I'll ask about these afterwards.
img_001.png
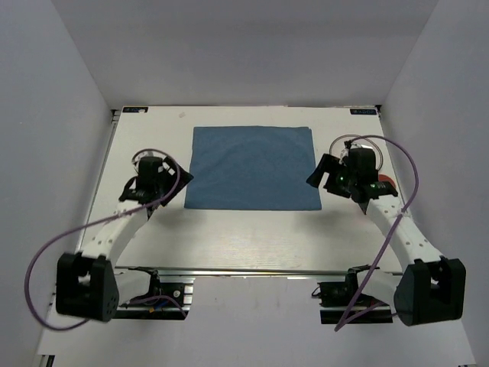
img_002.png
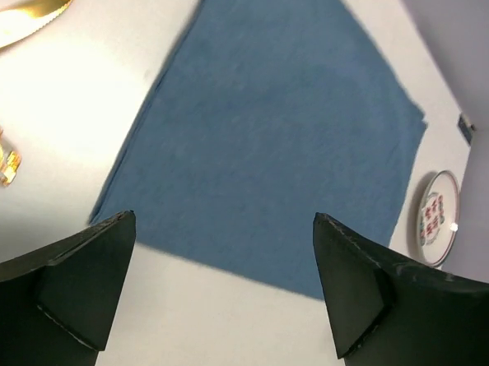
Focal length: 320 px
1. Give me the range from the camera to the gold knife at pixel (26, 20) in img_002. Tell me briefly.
Depth: 21.5 cm.
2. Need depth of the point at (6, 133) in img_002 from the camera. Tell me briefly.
The depth is 21.5 cm.
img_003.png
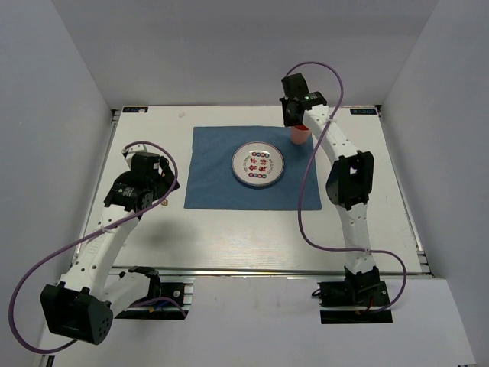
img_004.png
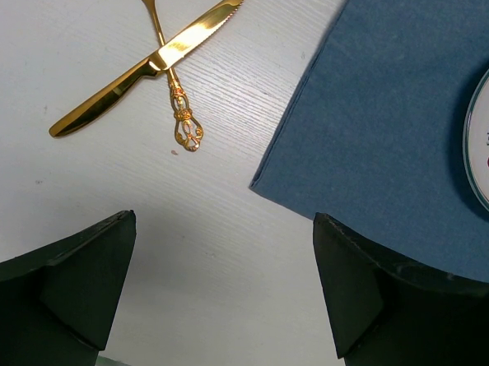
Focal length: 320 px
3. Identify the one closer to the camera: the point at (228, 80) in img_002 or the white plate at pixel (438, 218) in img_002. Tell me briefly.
Should be the point at (228, 80) in img_002.
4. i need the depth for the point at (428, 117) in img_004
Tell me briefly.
33.6 cm from the camera.
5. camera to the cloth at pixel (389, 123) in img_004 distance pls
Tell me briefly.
Approximately 32.9 cm.
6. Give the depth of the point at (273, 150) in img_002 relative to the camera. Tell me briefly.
Its depth is about 37.0 cm.
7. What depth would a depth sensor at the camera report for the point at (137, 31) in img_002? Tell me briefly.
26.4 cm.
